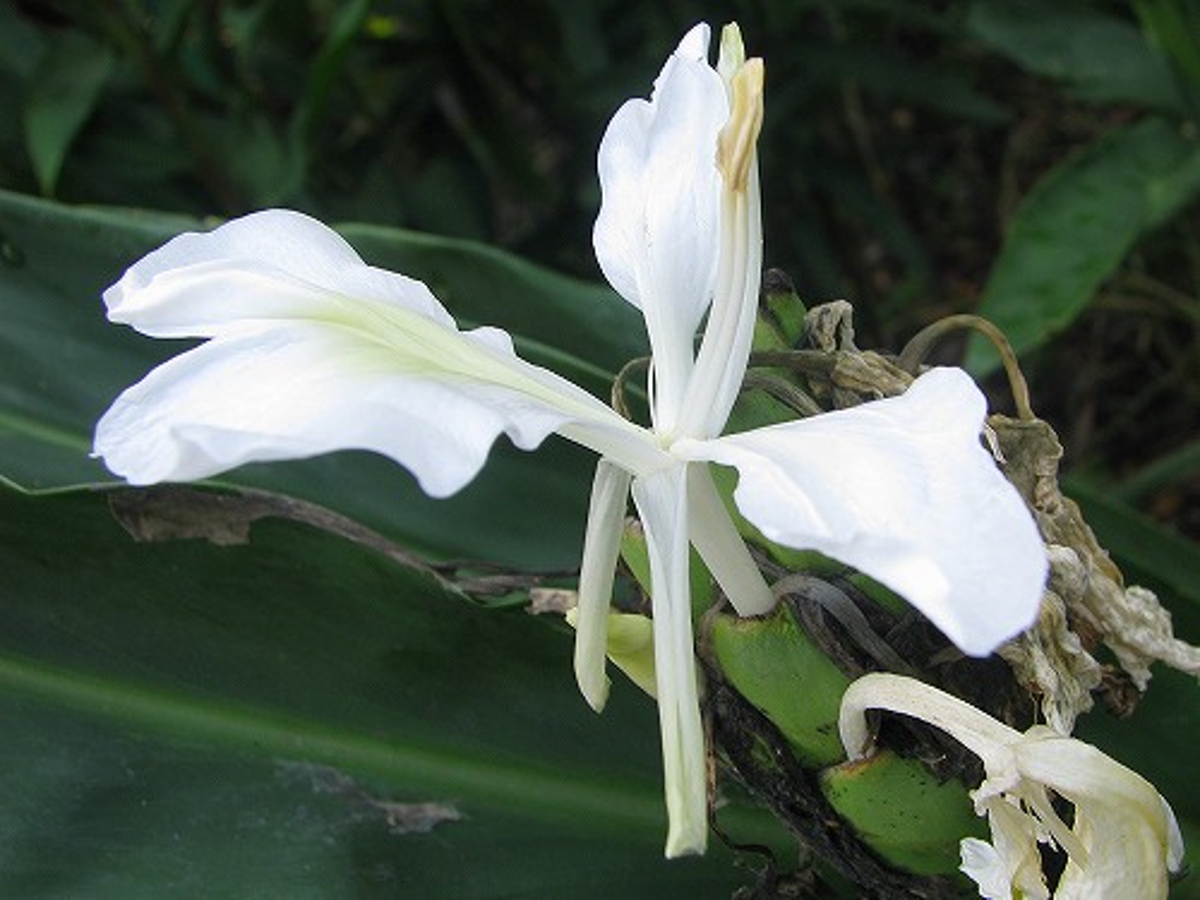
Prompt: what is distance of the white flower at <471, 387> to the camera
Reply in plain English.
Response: The camera is 25.4 cm from the white flower at <471, 387>.

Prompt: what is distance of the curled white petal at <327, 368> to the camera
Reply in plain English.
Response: The camera is 24.7 cm from the curled white petal at <327, 368>.

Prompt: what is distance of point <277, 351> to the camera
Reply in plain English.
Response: The camera is 25.5 cm from point <277, 351>.

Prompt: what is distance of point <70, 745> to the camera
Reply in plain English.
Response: The camera is 34.8 cm from point <70, 745>.

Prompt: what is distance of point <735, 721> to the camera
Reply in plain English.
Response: The camera is 28.4 cm from point <735, 721>.

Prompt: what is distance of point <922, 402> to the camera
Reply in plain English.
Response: The camera is 24.4 cm from point <922, 402>.

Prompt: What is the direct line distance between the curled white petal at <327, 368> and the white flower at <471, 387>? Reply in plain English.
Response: I get 1.6 cm.

